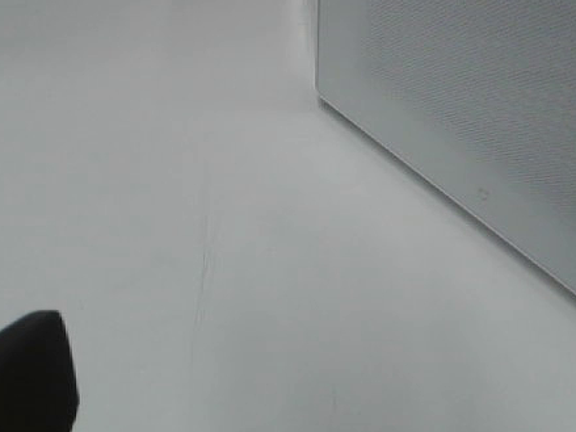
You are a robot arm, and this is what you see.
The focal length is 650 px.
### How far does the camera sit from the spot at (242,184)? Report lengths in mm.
Around 501 mm.

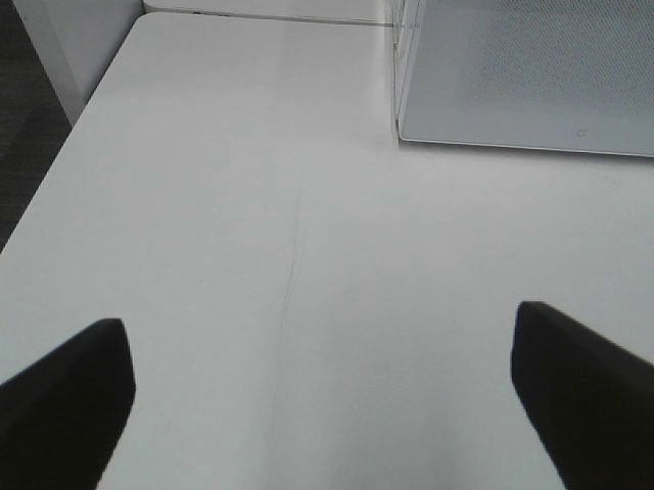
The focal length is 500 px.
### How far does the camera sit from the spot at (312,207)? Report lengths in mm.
Around 483 mm.

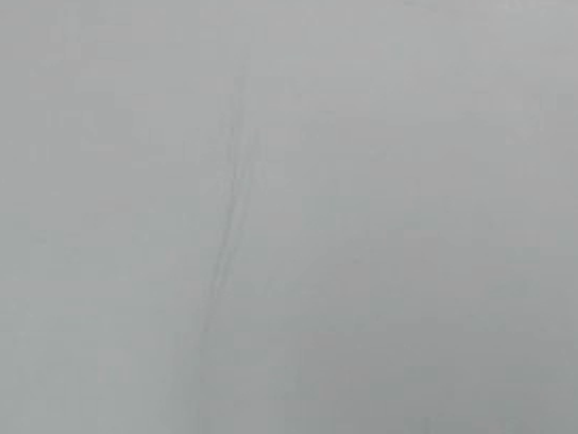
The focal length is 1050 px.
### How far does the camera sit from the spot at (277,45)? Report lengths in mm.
Around 500 mm.

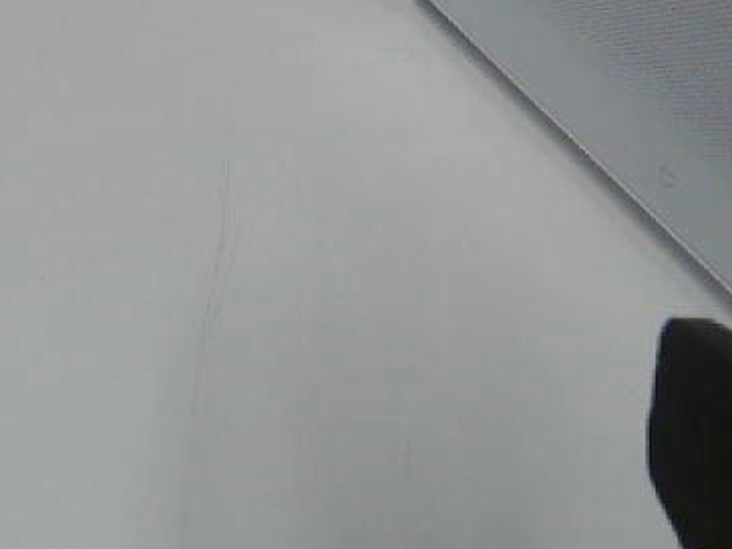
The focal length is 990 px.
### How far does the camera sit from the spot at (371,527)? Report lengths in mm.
Around 375 mm.

